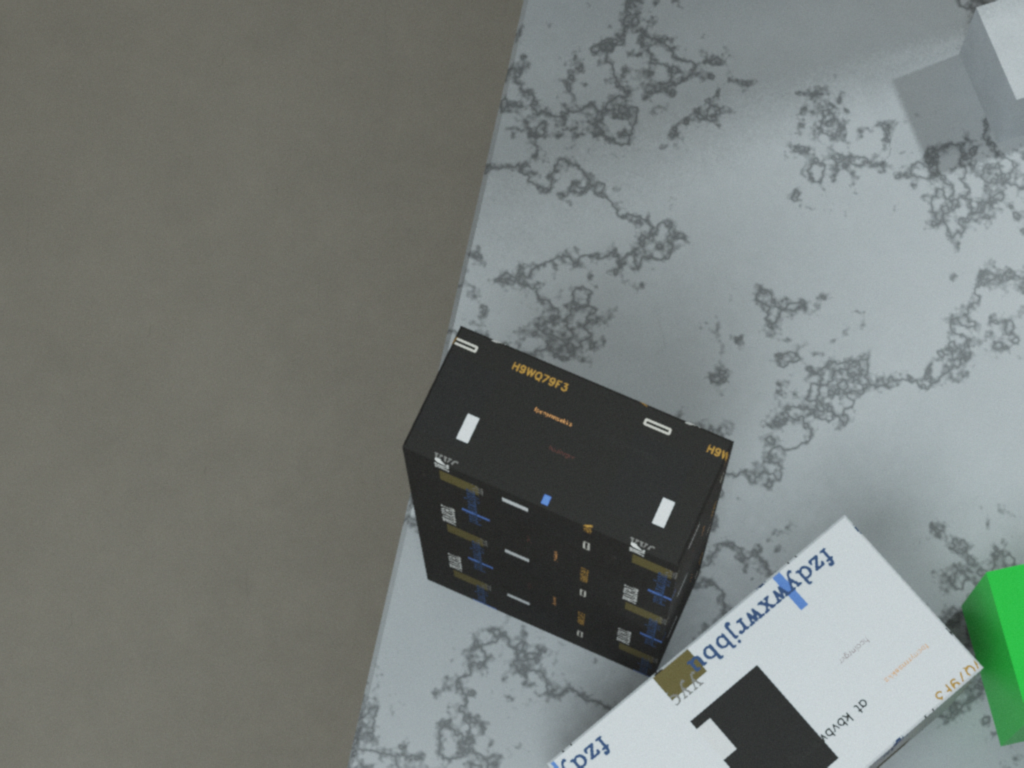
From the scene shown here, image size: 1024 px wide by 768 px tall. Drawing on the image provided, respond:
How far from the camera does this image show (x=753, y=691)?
2.515 feet

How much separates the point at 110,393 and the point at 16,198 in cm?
15.6

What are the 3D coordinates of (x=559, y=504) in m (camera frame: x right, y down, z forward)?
(0.013, 0.034, 0.689)

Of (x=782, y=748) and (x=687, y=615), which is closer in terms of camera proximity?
(x=782, y=748)

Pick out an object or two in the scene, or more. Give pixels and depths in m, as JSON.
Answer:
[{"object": "box", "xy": [561, 499], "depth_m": 0.689}]

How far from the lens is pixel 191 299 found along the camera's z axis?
5.320ft

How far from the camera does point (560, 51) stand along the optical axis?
2.998ft

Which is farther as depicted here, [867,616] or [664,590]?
[867,616]

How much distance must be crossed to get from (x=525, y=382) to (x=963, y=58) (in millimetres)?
292

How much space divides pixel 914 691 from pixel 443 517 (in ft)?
0.52

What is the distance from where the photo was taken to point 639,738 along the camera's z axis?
76.3 cm

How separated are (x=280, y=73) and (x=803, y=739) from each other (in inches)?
39.28

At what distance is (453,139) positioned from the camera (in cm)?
165.5

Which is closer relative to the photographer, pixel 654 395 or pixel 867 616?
pixel 867 616

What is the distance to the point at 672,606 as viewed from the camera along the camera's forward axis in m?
0.75

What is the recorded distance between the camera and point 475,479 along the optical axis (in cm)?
69.3

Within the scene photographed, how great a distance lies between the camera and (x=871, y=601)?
77.5 cm

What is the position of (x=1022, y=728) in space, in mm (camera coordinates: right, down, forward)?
(167, 113, 797)
